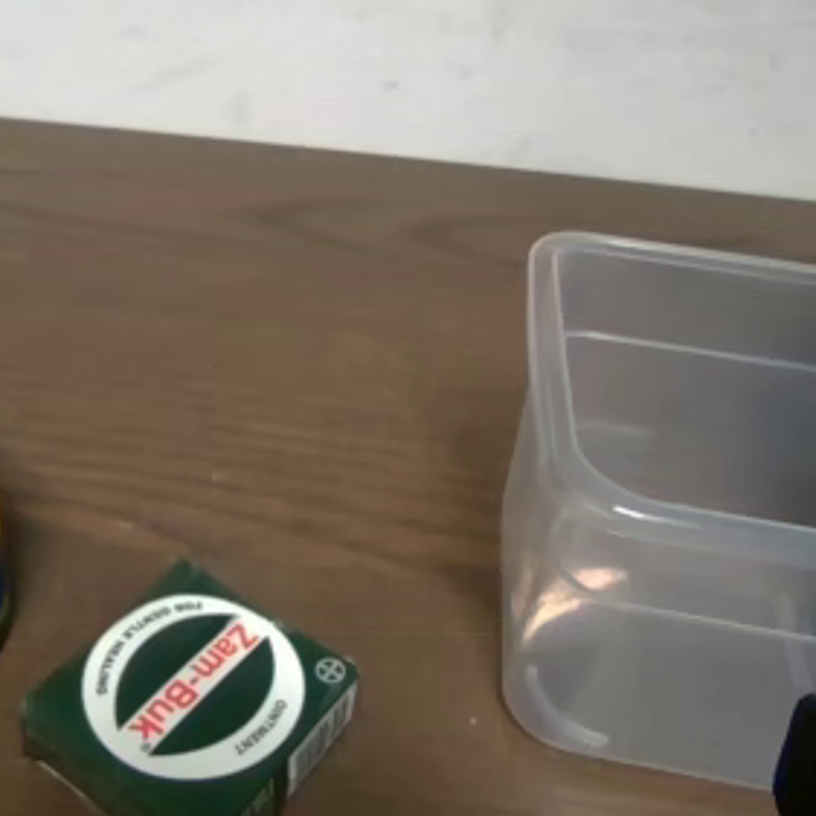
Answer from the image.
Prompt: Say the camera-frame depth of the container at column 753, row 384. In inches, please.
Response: 12.1 inches

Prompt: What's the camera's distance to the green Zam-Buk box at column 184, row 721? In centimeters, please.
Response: 23.1 centimeters

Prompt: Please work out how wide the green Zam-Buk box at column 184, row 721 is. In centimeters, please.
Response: 6.3 centimeters

